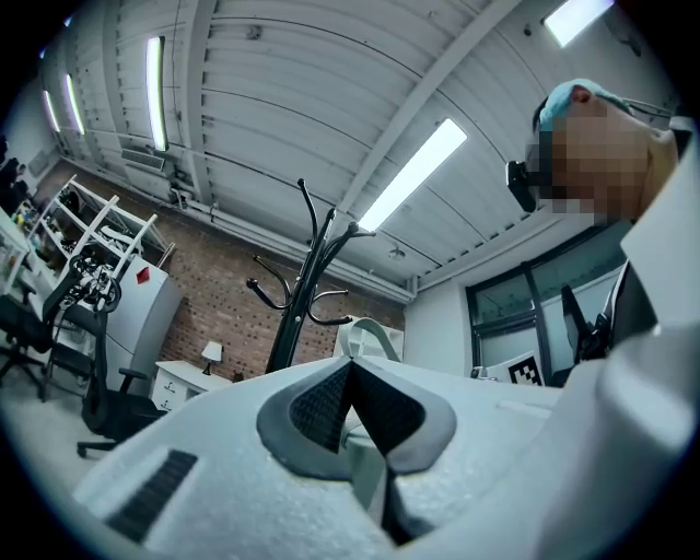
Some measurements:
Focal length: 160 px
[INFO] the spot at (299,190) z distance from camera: 1.80 meters.
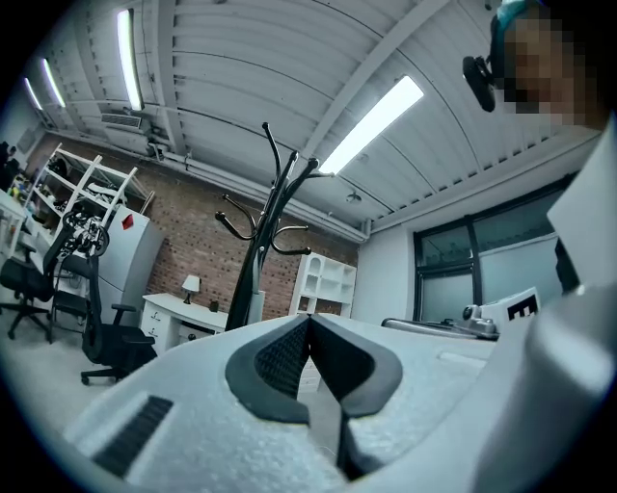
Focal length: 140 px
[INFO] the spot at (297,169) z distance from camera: 1.80 meters.
